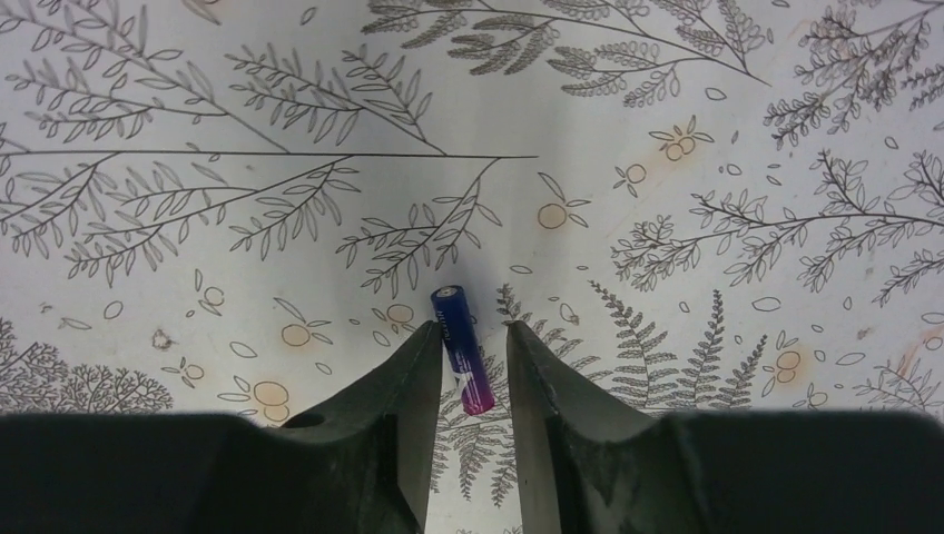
[request] Work out how far the gripper fingertips are from the battery near (450, 306). I need it in inches.
[reply] 0.4 in
